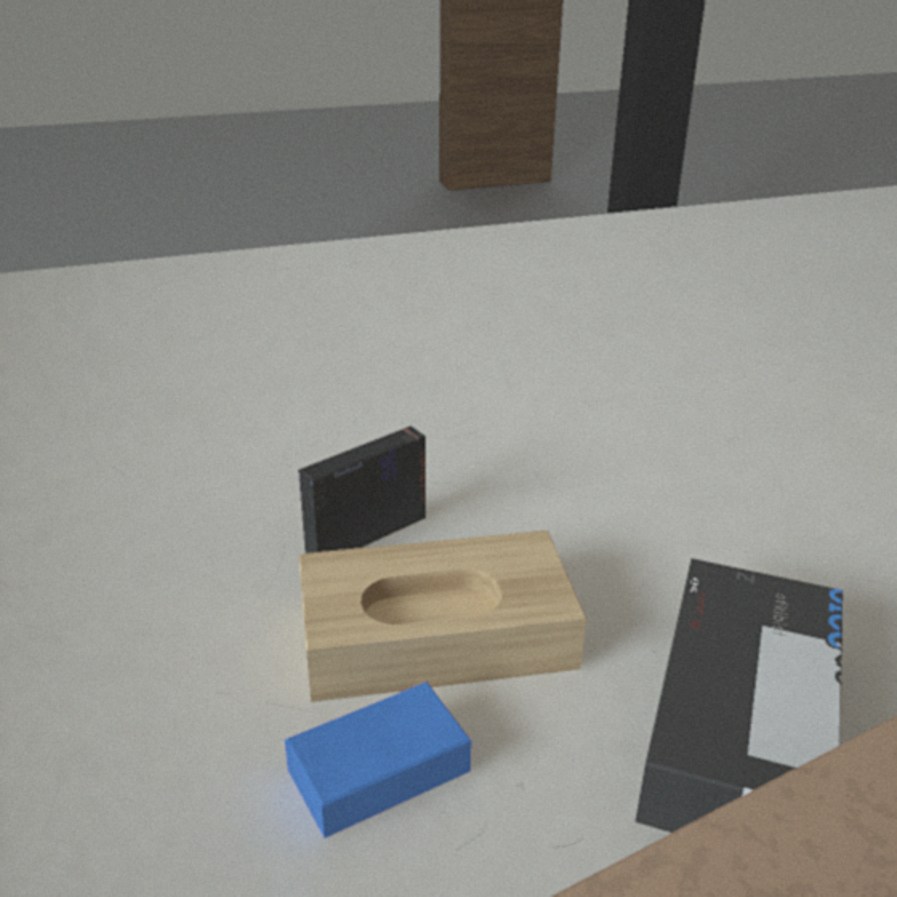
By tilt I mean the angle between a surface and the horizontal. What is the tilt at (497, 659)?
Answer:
90°
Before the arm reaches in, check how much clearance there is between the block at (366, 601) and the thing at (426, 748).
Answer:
1.2 cm
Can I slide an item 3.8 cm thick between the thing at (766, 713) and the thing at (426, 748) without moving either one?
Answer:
yes
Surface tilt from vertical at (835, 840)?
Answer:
90°
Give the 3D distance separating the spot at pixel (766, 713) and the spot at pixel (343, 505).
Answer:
17.7 cm
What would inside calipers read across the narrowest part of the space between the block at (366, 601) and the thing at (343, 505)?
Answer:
2.1 cm
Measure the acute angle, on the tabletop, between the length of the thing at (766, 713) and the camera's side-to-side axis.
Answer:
71°
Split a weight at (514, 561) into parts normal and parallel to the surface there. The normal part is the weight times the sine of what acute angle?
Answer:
90°
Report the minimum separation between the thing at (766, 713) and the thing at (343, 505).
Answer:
11.6 cm
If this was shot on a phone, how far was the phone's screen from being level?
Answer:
58°
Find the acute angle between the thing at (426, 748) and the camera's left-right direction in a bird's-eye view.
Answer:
30°
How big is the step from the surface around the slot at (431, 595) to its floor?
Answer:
1.0 cm
